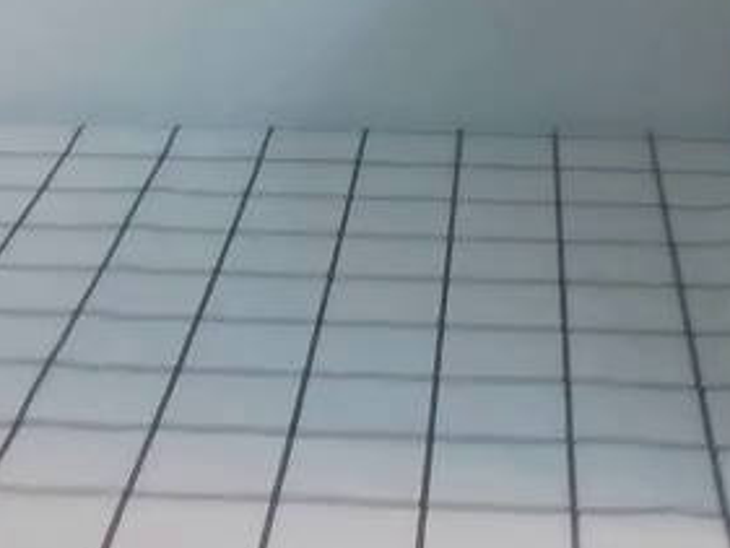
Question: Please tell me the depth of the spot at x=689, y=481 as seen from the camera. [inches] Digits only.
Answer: 20.2

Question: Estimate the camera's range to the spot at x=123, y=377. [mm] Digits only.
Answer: 582

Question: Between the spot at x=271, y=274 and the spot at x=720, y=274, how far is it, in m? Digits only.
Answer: 0.185

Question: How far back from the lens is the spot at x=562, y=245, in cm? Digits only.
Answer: 67.4

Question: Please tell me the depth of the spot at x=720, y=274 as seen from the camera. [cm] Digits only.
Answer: 64.5

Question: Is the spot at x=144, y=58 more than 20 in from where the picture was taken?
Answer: Yes

